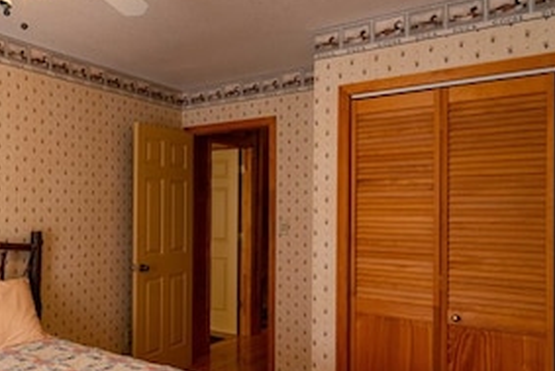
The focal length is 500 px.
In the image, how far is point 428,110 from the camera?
9.69ft

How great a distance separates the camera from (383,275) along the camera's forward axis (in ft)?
9.96

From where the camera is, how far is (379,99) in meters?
3.06

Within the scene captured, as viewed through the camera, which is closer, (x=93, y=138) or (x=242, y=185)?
(x=93, y=138)

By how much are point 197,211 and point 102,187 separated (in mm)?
1193

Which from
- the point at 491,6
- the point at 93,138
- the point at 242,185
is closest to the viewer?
the point at 491,6

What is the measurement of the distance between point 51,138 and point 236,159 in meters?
2.74

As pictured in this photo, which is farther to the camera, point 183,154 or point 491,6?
point 183,154

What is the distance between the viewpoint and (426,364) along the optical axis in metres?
2.92

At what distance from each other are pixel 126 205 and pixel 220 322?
243 cm

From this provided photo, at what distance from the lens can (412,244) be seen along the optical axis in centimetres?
297

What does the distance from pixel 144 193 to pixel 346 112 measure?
1531 millimetres

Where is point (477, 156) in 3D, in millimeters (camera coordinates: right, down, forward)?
(942, -149, 2860)

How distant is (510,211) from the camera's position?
2791 millimetres

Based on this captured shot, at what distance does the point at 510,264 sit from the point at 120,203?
8.04ft

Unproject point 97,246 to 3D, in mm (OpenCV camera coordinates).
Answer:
(-1313, 442, 3427)

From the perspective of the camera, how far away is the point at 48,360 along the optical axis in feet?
7.16

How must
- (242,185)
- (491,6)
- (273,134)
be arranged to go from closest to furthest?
(491,6) → (273,134) → (242,185)

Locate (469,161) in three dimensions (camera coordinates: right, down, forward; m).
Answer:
(0.91, -0.12, 2.87)

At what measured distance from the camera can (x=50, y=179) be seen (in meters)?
3.04

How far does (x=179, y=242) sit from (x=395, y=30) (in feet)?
7.22

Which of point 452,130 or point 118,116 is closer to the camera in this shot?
point 452,130

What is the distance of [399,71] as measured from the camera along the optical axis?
2.99 m
